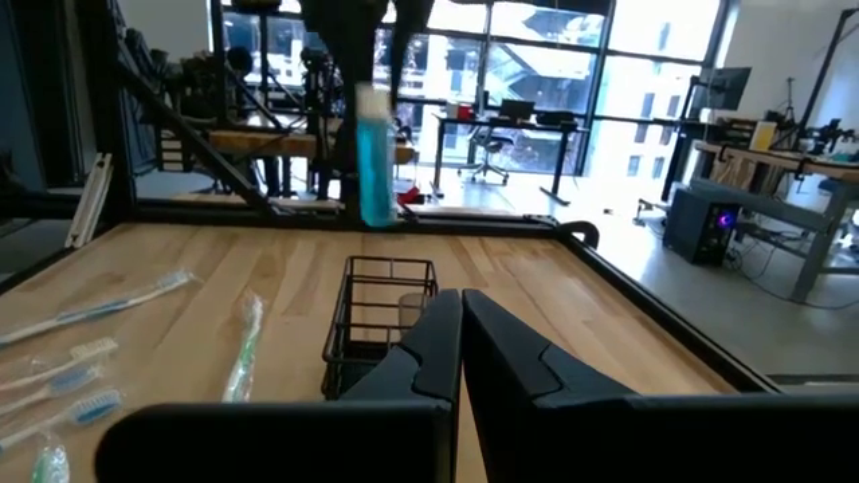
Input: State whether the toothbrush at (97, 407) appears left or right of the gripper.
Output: left
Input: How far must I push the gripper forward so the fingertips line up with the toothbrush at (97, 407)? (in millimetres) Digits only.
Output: 155
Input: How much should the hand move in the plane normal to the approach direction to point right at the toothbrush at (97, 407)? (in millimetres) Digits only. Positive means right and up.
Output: [-251, -171]
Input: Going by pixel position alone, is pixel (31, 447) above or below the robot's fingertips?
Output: below
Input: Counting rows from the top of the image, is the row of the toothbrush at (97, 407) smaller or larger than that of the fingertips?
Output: larger
